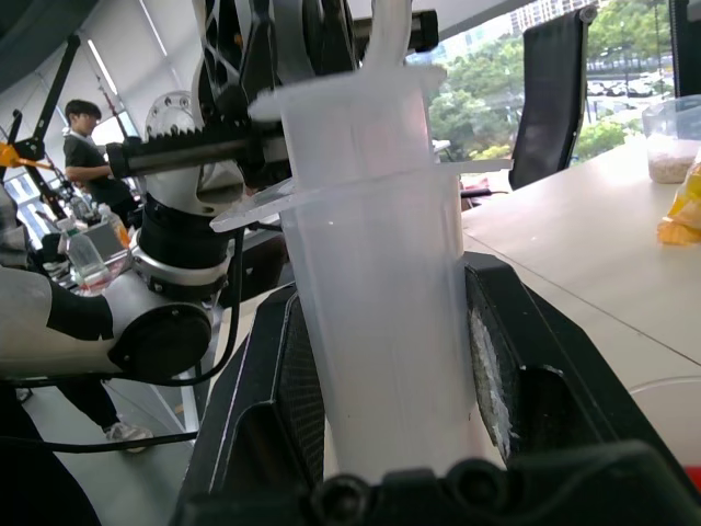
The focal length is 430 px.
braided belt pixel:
can't see any braided belt
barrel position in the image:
x=377, y=296
